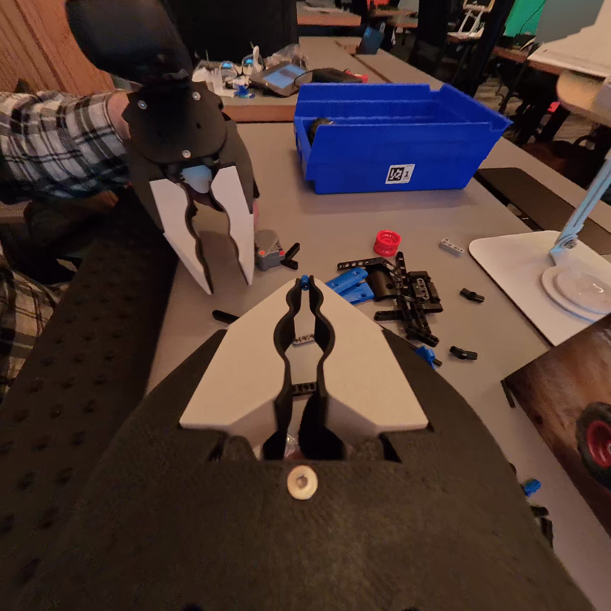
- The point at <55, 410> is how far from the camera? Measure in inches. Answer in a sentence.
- Along the camera's viewing axis, the point at <55, 410> is 7.4 inches out.
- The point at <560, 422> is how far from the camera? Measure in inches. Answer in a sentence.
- Along the camera's viewing axis, the point at <560, 422> is 7.4 inches out.
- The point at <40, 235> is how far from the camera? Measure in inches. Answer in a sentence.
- Along the camera's viewing axis, the point at <40, 235> is 17.6 inches out.
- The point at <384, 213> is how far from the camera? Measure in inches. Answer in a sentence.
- Along the camera's viewing axis, the point at <384, 213> is 15.6 inches out.
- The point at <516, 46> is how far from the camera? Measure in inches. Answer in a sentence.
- Along the camera's viewing axis, the point at <516, 46> is 71.0 inches out.
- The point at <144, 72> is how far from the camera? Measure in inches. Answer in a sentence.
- Along the camera's viewing axis, the point at <144, 72> is 5.9 inches out.
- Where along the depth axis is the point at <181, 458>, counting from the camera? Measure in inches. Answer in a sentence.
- From the lens, the point at <181, 458> is about 2.2 inches away.
